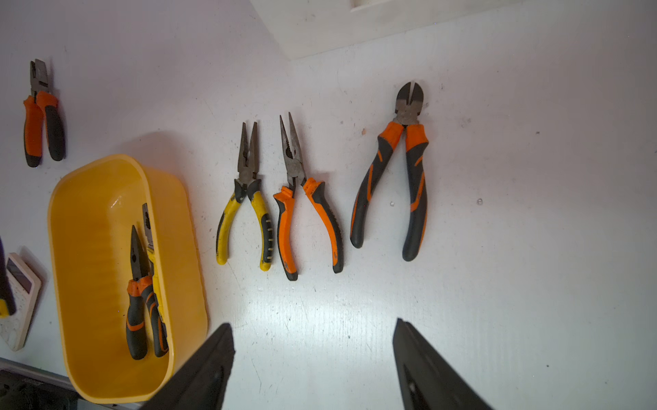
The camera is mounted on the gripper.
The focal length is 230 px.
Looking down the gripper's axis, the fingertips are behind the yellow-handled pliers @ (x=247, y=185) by 0.187 m.
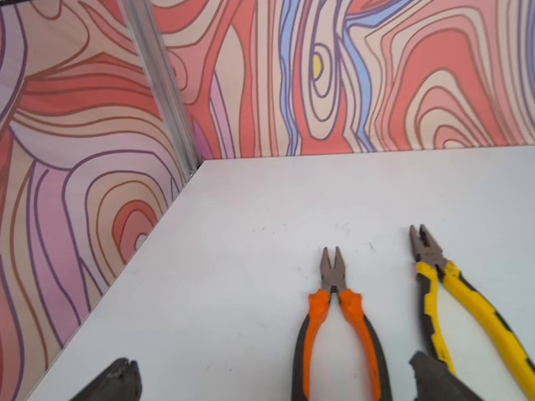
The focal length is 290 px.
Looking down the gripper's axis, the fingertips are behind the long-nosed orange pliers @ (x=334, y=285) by 0.157 m.
